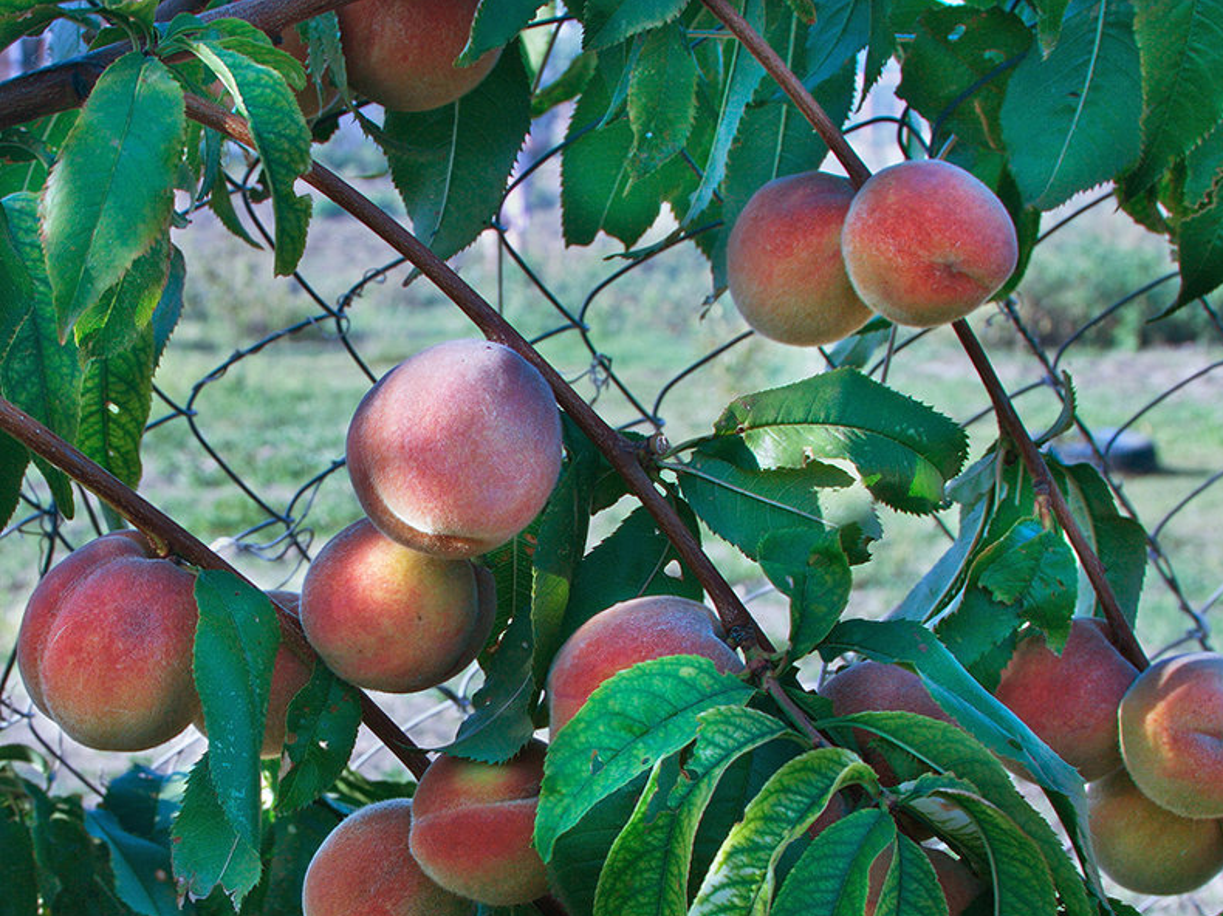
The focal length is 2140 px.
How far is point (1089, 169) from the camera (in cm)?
74.5
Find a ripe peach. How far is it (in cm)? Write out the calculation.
Location: (455, 447)
Endpoints: (381, 528), (531, 367)
Span in the image = √((531 − 381)² + (528 − 367)²) = 220 px
Real span ≈ 6.8 cm
Distance from the camera = focal length × real span ÷ span in the image = 2140 × 6.8 ÷ 220 = 66.1 cm
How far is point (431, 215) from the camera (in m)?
0.814
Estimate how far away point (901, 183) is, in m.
0.730
